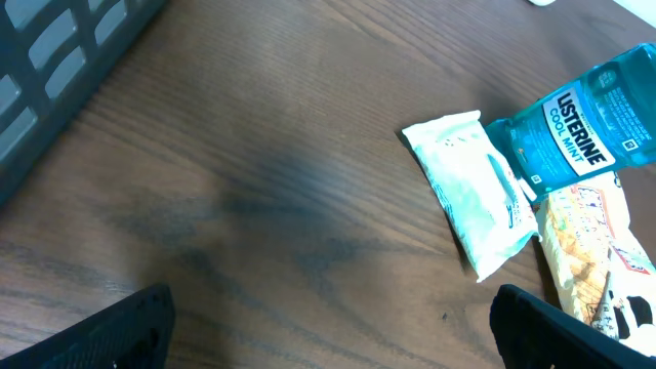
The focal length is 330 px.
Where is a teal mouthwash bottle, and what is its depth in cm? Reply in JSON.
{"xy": [581, 133], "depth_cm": 22.2}
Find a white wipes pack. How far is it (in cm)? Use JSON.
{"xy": [467, 170], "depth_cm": 24.1}
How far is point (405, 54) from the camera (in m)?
0.303
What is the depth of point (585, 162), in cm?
22.8
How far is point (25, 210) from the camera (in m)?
0.158
